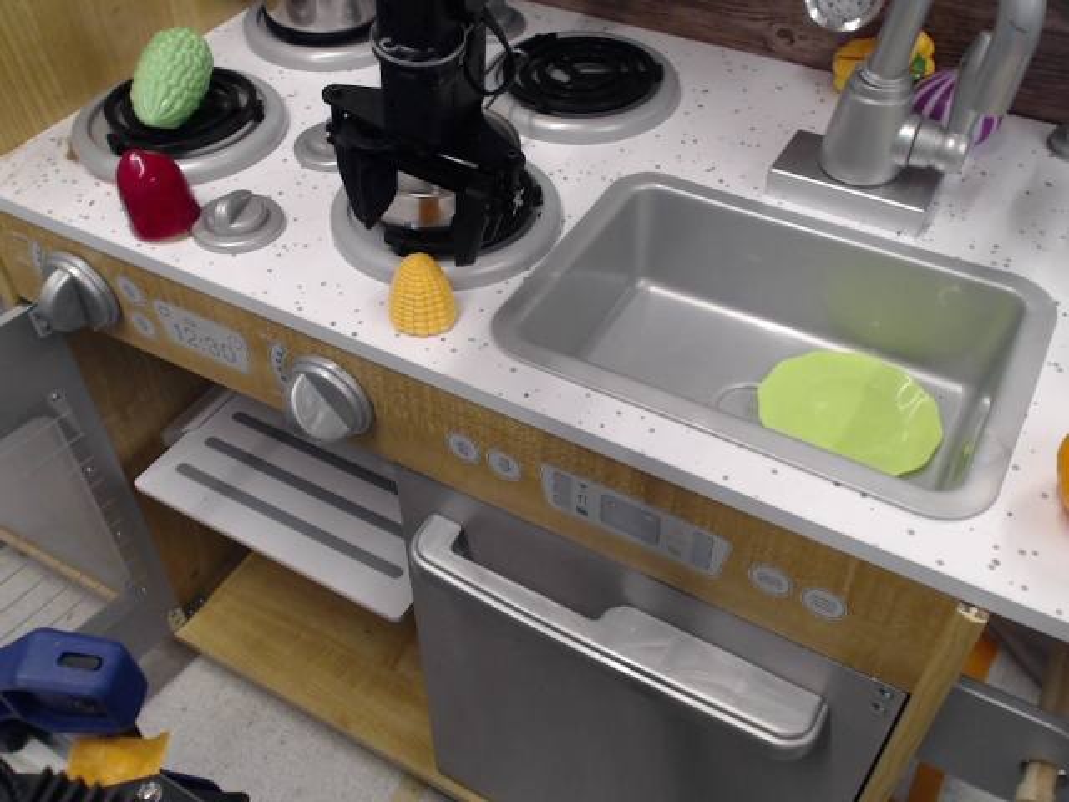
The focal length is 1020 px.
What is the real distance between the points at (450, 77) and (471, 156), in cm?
4.2
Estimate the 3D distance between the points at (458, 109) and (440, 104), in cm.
2.2
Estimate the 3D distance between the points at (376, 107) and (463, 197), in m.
0.06
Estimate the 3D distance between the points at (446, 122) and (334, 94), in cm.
6.3
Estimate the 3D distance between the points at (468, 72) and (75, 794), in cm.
32.3
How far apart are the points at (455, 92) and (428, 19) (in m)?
0.05
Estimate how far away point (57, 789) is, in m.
0.28
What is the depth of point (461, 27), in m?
0.41
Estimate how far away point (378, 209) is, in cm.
52.2
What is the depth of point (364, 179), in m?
0.49
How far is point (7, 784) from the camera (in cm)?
28.6
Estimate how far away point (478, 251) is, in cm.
49.7
